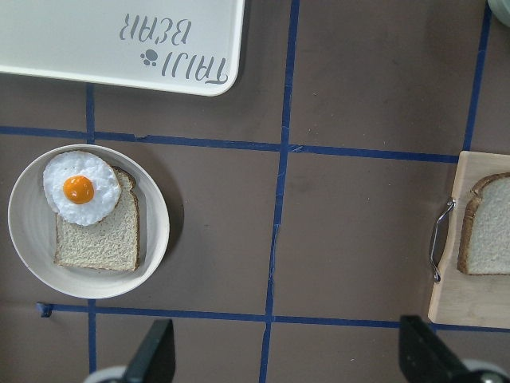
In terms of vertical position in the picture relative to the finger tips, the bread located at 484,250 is further up.
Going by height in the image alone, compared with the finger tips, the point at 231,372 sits lower.
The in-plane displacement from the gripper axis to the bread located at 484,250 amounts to 28.4 cm right and 4.9 cm down.
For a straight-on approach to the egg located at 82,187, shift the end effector 22.2 cm left and 3.6 cm up.
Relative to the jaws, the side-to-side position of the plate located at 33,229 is 30.1 cm left.
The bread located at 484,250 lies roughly 42.7 cm from the fingertips.
